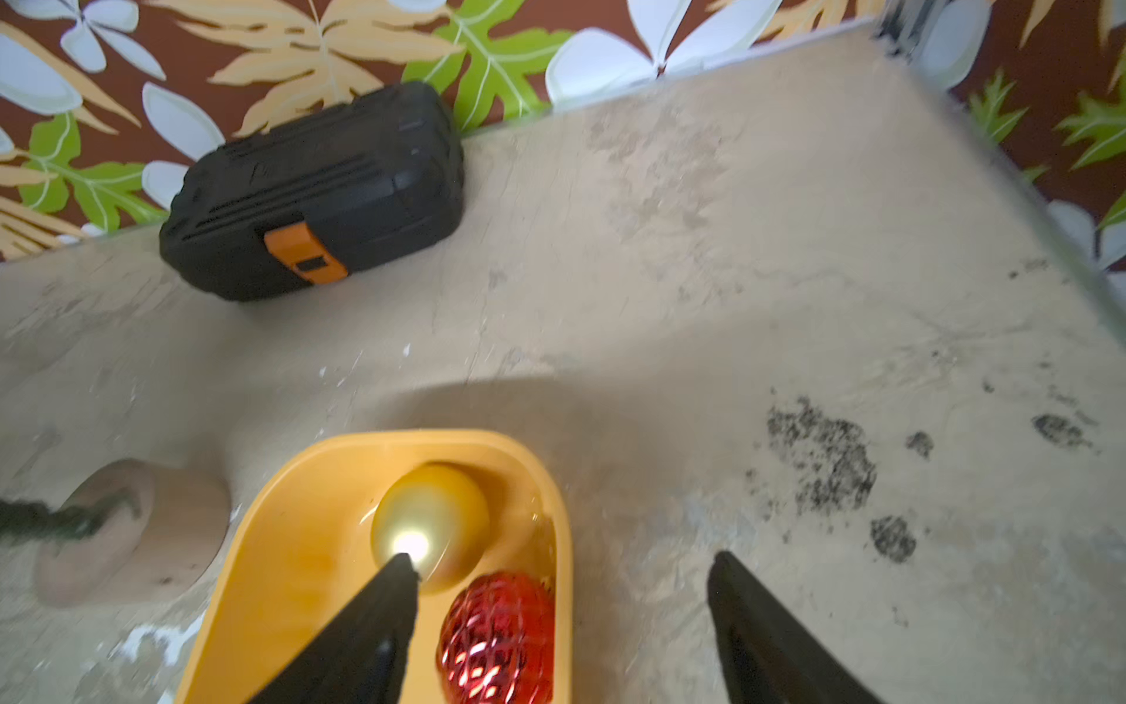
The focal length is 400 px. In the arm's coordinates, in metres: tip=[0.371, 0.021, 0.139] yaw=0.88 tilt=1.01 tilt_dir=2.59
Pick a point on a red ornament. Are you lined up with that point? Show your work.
Red ornament: pixel (496, 628)
Spot straight below the gripper: (617, 590)
Error right in the picture ≈ -0.044 m
Error up in the picture ≈ -0.014 m
Picture right, in the arm's axes = (cos(yaw), sin(yaw)) = (cos(0.88), sin(0.88)) = (0.637, 0.771)
Picture up, in the arm's axes = (-sin(yaw), cos(yaw)) = (-0.771, 0.637)
Move = error right × picture right + error up × picture up = -0.044 × (0.637, 0.771) + (-0.014) × (-0.771, 0.637) = (-0.017, -0.043) m
Goal = tip + move = (0.371, 0.021) + (-0.017, -0.043) = (0.354, -0.022) m
Length of the move = √((-0.017)² + (-0.043)²) = 0.046 m
Lined up (within 0.02 m)? 0.046 ≥ 0.02, so no
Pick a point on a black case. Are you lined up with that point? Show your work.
Black case: pixel (311, 195)
Spot straight below the gripper: (617, 590)
Error right in the picture ≈ -0.208 m
Error up in the picture ≈ 0.241 m
Picture right, in the arm's axes = (cos(yaw), sin(yaw)) = (cos(0.88), sin(0.88)) = (0.637, 0.771)
Picture up, in the arm's axes = (-sin(yaw), cos(yaw)) = (-0.771, 0.637)
Move = error right × picture right + error up × picture up = -0.208 × (0.637, 0.771) + 0.241 × (-0.771, 0.637) = (-0.318, -0.007) m
Goal = tip + move = (0.371, 0.021) + (-0.318, -0.007) = (0.053, 0.014) m
Length of the move = √((-0.318)² + (-0.007)²) = 0.318 m
Lined up (within 0.02 m)? 0.318 ≥ 0.02, so no
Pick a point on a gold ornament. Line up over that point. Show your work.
Gold ornament: pixel (430, 518)
Spot straight below the gripper: (617, 590)
Error right in the picture ≈ -0.079 m
Error up in the picture ≈ 0.025 m
Picture right, in the arm's axes = (cos(yaw), sin(yaw)) = (cos(0.88), sin(0.88)) = (0.637, 0.771)
Picture up, in the arm's axes = (-sin(yaw), cos(yaw)) = (-0.771, 0.637)
Move = error right × picture right + error up × picture up = -0.079 × (0.637, 0.771) + 0.025 × (-0.771, 0.637) = (-0.070, -0.045) m
Goal = tip + move = (0.371, 0.021) + (-0.070, -0.045) = (0.301, -0.024) m
Length of the move = √((-0.070)² + (-0.045)²) = 0.083 m
Lined up to begin with (within 0.02 m)? 0.083 ≥ 0.02, so no
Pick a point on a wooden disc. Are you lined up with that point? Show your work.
Wooden disc: pixel (136, 530)
Spot straight below the gripper: (617, 590)
Error right in the picture ≈ -0.263 m
Error up in the picture ≈ 0.025 m
Picture right, in the arm's axes = (cos(yaw), sin(yaw)) = (cos(0.88), sin(0.88)) = (0.637, 0.771)
Picture up, in the arm's axes = (-sin(yaw), cos(yaw)) = (-0.771, 0.637)
Move = error right × picture right + error up × picture up = -0.263 × (0.637, 0.771) + 0.025 × (-0.771, 0.637) = (-0.187, -0.187) m
Goal = tip + move = (0.371, 0.021) + (-0.187, -0.187) = (0.184, -0.166) m
Length of the move = √((-0.187)² + (-0.187)²) = 0.264 m
Lined up (within 0.02 m)? 0.264 ≥ 0.02, so no
